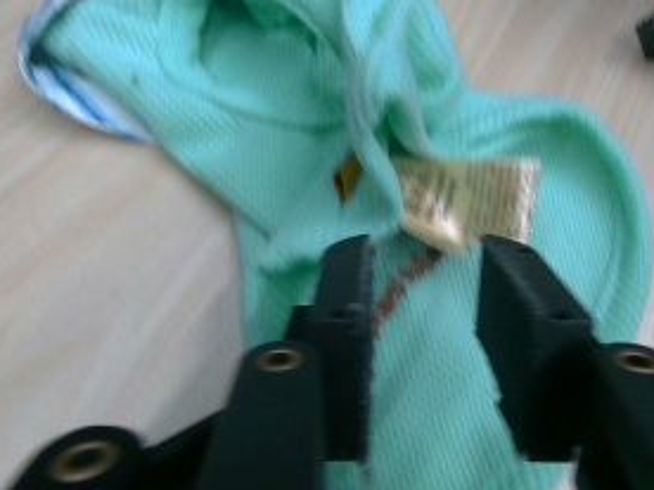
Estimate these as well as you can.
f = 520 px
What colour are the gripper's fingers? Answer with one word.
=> Black
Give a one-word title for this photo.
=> Cloth
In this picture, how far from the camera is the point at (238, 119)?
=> About 0.176 meters.
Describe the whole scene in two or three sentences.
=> A crumpled green cloth lies on a pale, wood-like surface, with a small printed packet or label and a reddish-brown mark or strand on it. The two black fingers of a gripper reach in from the bottom of the picture. The image is somewhat blurry, and part of a dark object shows at the top right edge.
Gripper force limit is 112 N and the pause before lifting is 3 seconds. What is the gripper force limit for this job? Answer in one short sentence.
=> The gripper force limit is 112 N.
